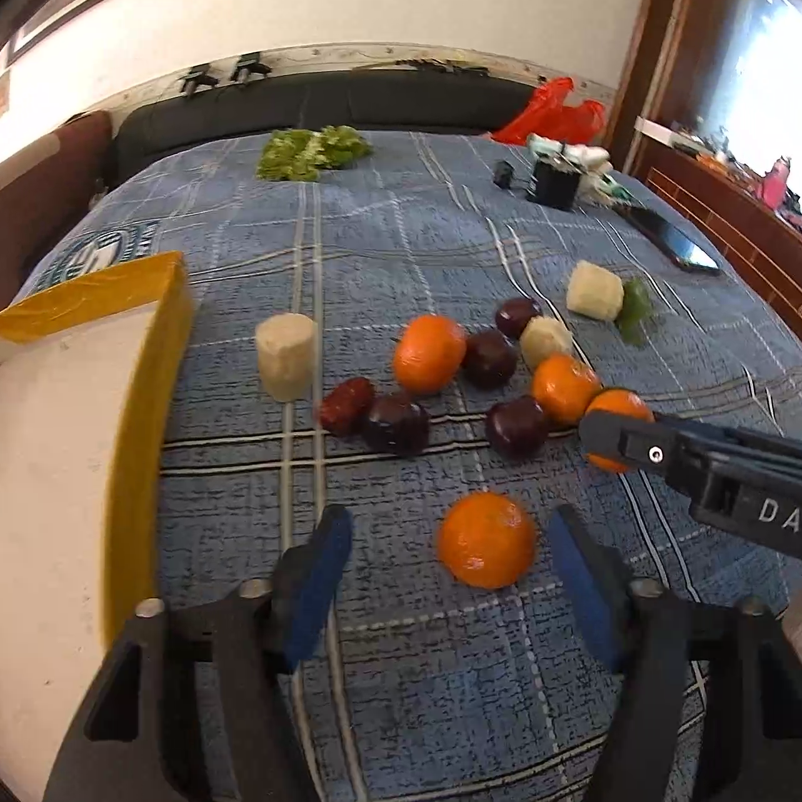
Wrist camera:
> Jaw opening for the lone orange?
34mm
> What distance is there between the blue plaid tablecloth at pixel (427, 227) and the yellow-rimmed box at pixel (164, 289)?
204mm
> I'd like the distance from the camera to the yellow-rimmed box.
153mm
